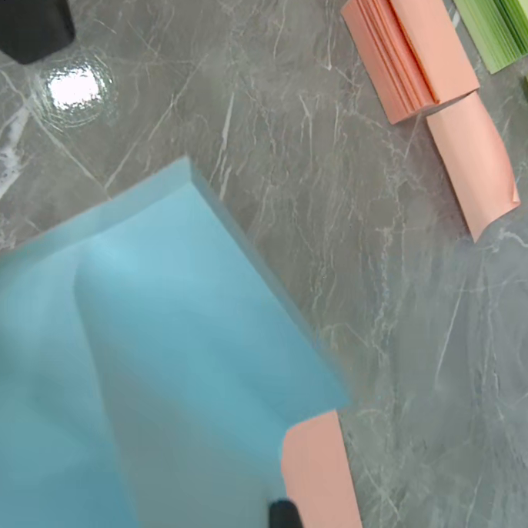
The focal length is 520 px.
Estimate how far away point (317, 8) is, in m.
0.322
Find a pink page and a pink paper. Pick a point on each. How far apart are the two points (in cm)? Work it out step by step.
Pink page: at (416, 1), depth ~ 34.2 cm
Pink paper: at (467, 139), depth ~ 34.4 cm
Gap across the image ~ 9.1 cm
Depth gap = 34.4 - 34.2 = 0.2 cm
Total distance = sqrt(gap across the image**2 + depth gap**2) = sqrt(9.1**2 + 0.2**2) = 9.1 cm
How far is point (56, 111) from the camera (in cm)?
25.5
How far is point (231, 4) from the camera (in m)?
0.300
